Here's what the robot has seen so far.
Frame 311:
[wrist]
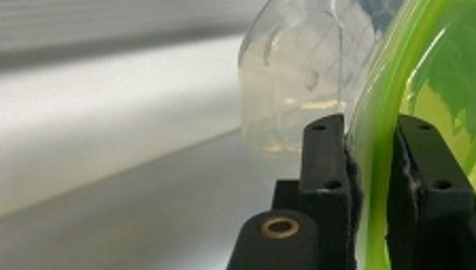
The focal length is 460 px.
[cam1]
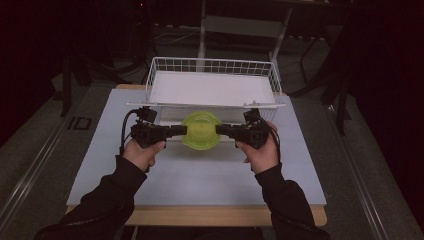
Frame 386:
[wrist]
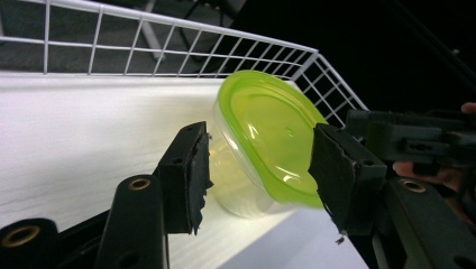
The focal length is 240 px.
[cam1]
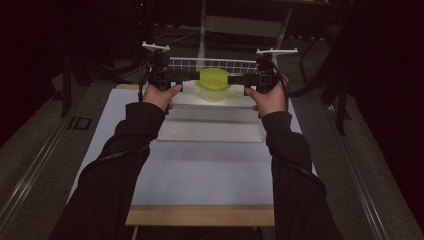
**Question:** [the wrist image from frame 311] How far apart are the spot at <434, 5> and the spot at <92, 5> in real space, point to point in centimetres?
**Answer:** 32.3

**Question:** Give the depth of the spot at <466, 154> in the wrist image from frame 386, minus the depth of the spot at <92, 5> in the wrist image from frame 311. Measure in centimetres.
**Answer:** -22.1

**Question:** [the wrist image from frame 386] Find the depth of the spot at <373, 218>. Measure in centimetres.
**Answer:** 7.5

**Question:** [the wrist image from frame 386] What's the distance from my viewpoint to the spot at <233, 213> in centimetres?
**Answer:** 40.4

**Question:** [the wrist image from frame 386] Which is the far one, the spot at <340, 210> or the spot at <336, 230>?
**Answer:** spot at <336, 230>

